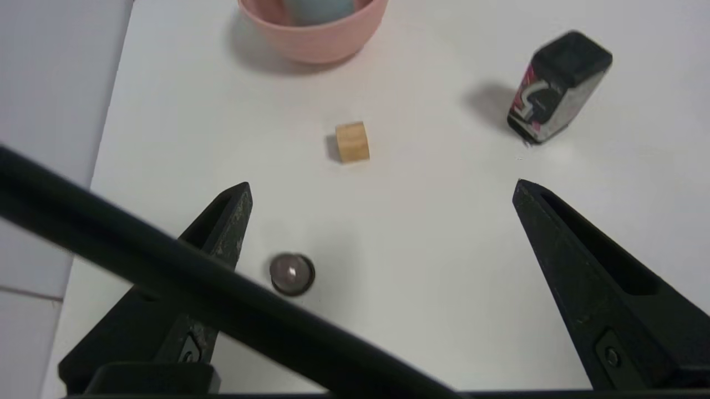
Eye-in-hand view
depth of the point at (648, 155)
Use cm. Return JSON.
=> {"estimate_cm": 29.5}
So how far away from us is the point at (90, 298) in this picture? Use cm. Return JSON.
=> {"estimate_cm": 29.2}
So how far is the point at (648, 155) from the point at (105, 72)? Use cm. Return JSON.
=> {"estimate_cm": 54.2}
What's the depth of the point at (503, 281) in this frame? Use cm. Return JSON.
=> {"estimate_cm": 26.5}
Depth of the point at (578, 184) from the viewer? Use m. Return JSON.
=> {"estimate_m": 0.291}
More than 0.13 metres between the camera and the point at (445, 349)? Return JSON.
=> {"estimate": true}
